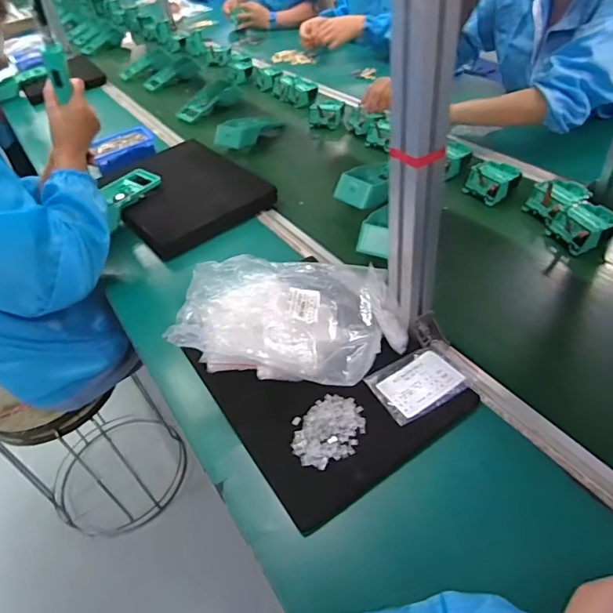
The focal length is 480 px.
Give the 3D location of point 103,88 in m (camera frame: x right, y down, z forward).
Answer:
(-0.642, -0.692, 1.514)

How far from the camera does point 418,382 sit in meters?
0.567

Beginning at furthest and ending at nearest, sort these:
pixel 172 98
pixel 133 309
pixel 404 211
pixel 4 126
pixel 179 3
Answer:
pixel 179 3, pixel 4 126, pixel 172 98, pixel 133 309, pixel 404 211

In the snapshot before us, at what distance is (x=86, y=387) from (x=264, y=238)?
0.478 meters

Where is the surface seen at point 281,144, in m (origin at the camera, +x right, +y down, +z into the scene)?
(-0.058, -0.381, 1.124)

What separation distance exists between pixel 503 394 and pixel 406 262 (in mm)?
191

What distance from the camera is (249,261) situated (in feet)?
2.204

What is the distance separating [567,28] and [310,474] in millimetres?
933

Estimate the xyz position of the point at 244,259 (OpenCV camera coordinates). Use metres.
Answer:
(-0.087, -0.067, 0.674)

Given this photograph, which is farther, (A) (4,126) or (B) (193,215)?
(A) (4,126)

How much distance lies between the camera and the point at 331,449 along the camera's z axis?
1.712 feet

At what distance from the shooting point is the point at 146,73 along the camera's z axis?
1565 millimetres

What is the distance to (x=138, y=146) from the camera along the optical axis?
108.2 centimetres

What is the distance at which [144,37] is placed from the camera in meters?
1.934

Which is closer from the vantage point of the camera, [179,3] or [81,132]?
[81,132]

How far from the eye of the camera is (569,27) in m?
0.888

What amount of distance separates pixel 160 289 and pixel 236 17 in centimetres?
146.2

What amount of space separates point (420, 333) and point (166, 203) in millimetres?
557

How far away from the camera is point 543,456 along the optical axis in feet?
1.625

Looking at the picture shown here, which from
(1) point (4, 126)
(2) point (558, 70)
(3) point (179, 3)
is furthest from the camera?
(3) point (179, 3)

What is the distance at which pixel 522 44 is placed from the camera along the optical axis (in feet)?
3.272

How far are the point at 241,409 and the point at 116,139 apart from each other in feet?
2.760

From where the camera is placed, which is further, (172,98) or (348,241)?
(172,98)
